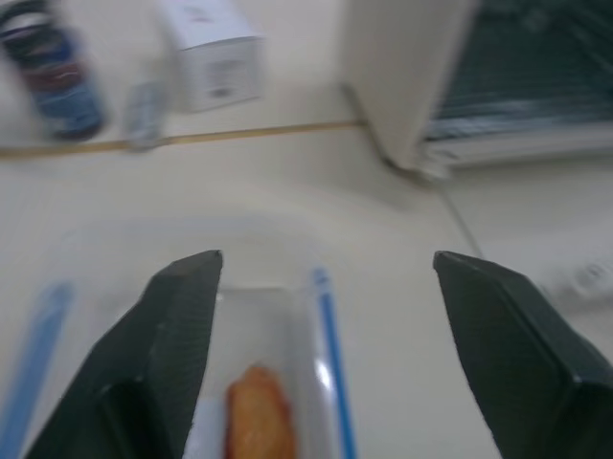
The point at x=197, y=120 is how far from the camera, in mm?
Around 356 millimetres.
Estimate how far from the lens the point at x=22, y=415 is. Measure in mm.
Its depth is about 167 millimetres.
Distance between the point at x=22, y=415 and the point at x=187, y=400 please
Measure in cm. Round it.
My estimate is 15 centimetres.
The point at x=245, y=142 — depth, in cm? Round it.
Depth: 34 centimetres.
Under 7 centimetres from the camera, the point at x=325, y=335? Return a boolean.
False
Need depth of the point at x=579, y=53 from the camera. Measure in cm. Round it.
Close to 37 centimetres.
